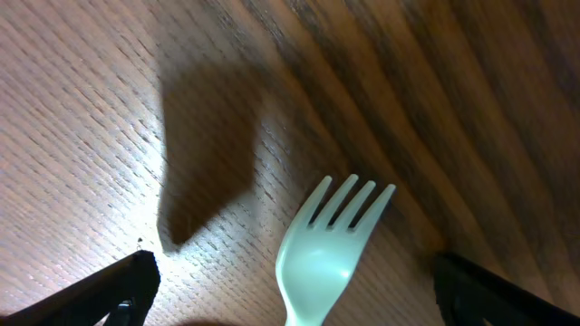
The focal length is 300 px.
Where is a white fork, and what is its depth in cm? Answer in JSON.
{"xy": [321, 247], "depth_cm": 9.0}
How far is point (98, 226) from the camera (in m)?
0.100
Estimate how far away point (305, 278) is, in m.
0.096
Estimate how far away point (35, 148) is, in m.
0.087
